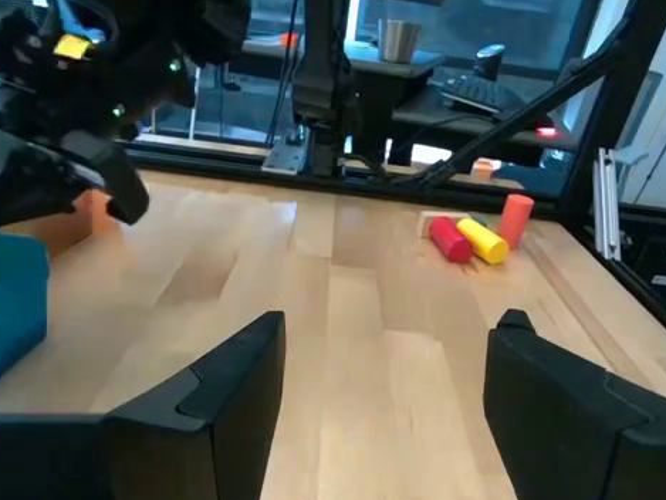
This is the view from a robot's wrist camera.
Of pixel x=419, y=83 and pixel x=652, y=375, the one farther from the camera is pixel x=419, y=83.
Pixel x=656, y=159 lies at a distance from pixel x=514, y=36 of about 1.26 m.
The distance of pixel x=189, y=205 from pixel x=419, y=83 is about 0.68 m.
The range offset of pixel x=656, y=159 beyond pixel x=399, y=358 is 2.73 m.
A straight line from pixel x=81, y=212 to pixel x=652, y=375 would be 0.52 m long.
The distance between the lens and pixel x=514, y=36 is 3.22 m.
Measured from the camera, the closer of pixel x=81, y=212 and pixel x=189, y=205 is pixel x=81, y=212.
